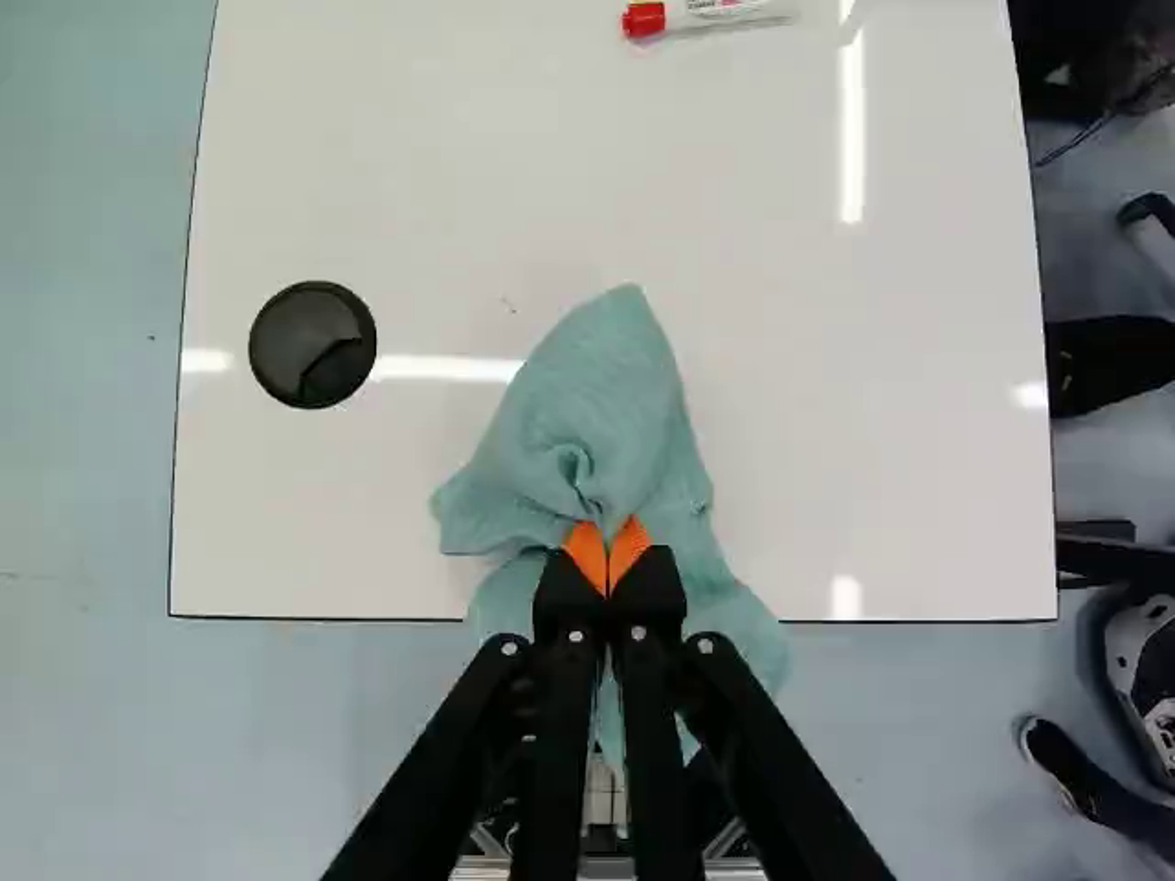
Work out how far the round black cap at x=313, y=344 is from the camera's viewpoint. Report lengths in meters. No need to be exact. 0.30 meters
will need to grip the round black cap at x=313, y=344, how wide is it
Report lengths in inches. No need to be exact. 4 inches
